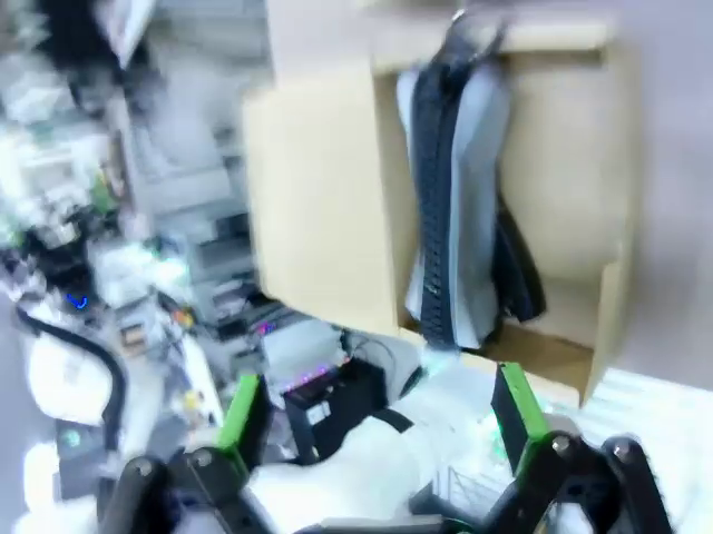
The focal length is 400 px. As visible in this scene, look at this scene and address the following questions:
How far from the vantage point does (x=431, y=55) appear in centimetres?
33.6

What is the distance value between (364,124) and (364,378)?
71.06 inches

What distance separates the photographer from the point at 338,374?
208.3 cm

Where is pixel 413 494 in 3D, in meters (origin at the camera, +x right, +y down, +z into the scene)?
(0.069, 0.267, 0.442)

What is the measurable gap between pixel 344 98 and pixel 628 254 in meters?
0.25

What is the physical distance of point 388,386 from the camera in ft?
6.86

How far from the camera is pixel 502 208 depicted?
332 millimetres

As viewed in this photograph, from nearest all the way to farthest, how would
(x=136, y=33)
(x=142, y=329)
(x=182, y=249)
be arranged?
(x=136, y=33) → (x=182, y=249) → (x=142, y=329)

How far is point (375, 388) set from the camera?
2.05 metres

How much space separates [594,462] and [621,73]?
10.46 inches

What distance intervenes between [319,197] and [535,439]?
31.4 cm

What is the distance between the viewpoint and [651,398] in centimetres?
38.5

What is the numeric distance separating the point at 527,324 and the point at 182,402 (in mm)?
2145

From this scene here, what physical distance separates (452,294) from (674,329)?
0.606 feet

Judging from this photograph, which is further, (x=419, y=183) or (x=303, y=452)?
(x=303, y=452)

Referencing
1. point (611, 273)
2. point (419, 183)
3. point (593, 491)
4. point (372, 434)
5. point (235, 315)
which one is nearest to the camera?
point (593, 491)

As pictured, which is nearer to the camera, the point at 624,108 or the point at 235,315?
the point at 624,108

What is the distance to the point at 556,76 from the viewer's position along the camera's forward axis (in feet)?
0.85

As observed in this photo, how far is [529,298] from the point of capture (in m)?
0.32

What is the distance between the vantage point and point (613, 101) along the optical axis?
23.4 centimetres

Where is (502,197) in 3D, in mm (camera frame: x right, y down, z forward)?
(127, -67, 334)

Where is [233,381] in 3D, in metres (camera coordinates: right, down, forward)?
(-0.637, 0.553, 2.001)
